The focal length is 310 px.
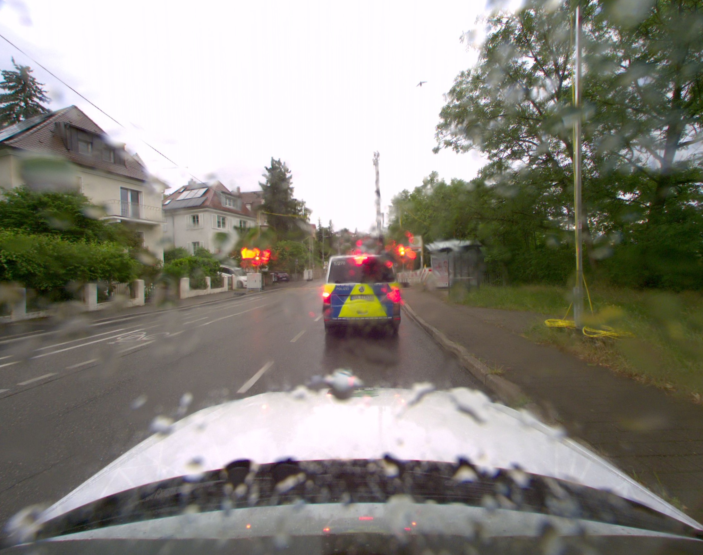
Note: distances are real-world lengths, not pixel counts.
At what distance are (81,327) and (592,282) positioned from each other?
1871 centimetres

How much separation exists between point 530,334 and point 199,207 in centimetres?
3540

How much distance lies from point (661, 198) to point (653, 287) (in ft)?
10.9

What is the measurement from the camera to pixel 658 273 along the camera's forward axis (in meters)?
11.0

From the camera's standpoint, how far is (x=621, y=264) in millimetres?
11585

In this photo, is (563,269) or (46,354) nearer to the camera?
(46,354)

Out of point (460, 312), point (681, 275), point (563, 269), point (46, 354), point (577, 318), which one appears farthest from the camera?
point (563, 269)

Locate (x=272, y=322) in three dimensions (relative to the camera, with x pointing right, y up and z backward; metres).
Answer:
(-2.44, -1.35, -9.52)

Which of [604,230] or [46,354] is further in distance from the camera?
[604,230]

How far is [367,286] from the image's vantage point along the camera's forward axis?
23.4 ft

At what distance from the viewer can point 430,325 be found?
7.98 metres

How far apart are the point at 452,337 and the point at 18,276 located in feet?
42.2

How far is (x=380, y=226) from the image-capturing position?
5800 cm

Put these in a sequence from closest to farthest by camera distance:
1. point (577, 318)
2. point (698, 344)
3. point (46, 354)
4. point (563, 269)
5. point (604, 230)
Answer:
point (698, 344), point (577, 318), point (46, 354), point (563, 269), point (604, 230)

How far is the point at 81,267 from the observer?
11.4 meters

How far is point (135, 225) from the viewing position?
22207mm

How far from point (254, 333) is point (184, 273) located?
490 inches

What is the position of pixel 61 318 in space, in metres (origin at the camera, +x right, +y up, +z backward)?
(-9.58, -1.32, -10.20)

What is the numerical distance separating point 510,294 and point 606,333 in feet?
26.8

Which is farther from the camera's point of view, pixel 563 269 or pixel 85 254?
pixel 563 269

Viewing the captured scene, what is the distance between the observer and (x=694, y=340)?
13.6 feet

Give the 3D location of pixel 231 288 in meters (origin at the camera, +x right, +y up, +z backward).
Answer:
(-9.22, -0.85, -23.72)

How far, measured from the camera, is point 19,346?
21.6 ft
